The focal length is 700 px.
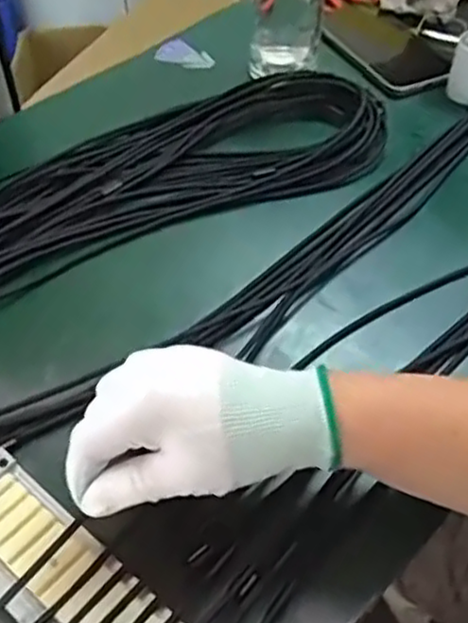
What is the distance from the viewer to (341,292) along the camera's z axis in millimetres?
505

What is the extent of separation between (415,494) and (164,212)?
0.292 m

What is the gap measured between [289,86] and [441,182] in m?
0.159

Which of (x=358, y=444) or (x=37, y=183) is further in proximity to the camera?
(x=37, y=183)

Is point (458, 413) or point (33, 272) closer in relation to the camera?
point (458, 413)

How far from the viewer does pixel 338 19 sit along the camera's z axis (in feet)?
2.499

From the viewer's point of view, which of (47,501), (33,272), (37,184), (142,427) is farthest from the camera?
(37,184)

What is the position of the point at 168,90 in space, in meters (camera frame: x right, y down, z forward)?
(-0.067, -0.226, 0.710)

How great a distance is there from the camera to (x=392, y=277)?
0.524m

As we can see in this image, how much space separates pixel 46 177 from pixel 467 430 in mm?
378

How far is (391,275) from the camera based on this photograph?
1.726 feet

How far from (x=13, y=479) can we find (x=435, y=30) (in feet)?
1.976

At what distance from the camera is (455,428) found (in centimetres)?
35.3

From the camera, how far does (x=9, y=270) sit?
50.1 centimetres

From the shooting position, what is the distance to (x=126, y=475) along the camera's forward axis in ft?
1.118

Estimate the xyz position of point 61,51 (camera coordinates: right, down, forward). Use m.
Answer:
(-0.446, -0.675, 1.786)

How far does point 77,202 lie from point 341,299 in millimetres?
223

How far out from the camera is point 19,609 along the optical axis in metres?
0.345

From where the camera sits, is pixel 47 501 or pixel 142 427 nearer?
pixel 142 427

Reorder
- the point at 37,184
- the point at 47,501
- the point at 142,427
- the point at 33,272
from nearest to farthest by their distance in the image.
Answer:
1. the point at 142,427
2. the point at 47,501
3. the point at 33,272
4. the point at 37,184

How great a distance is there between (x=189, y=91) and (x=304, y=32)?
0.127 meters

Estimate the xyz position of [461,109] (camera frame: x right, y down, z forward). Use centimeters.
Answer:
(20.4, -18.2, 64.6)

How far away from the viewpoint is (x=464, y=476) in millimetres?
356
